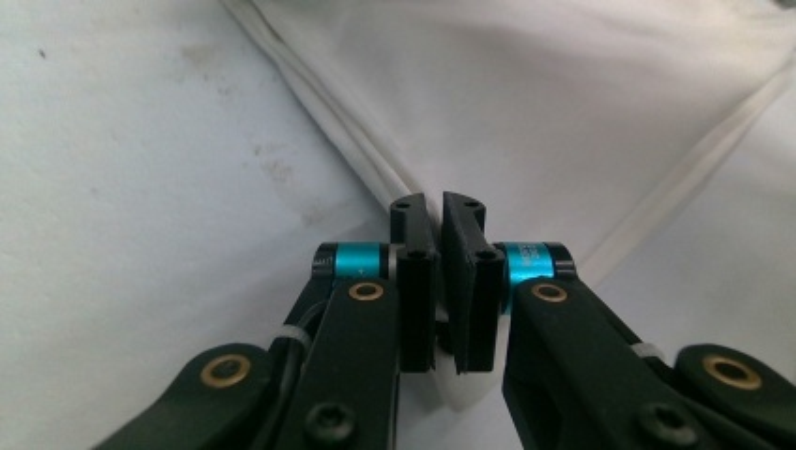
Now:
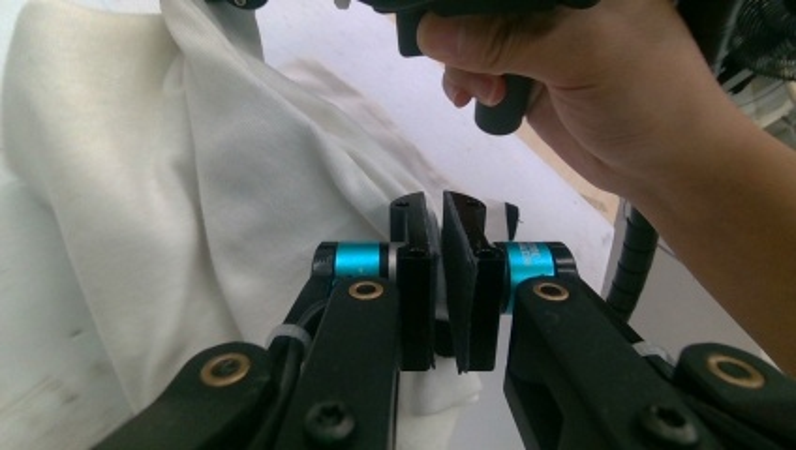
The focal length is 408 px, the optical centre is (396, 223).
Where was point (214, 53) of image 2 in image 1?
out of view
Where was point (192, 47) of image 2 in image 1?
out of view
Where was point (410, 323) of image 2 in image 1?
on the gripper
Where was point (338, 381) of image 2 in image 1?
on the gripper
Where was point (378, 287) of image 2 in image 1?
on the gripper
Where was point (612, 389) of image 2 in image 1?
on the gripper
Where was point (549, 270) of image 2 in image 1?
on the gripper
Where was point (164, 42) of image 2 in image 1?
out of view
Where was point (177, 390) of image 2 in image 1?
on the gripper
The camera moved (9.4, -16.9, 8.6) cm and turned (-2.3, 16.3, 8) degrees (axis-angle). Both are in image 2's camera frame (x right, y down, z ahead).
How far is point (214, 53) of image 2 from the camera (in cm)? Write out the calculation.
Match in image 1: out of view, so can't triangulate
Estimated depth: about 16.8 cm
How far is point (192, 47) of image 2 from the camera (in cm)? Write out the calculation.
Match in image 1: out of view, so can't triangulate
Estimated depth: about 16.7 cm
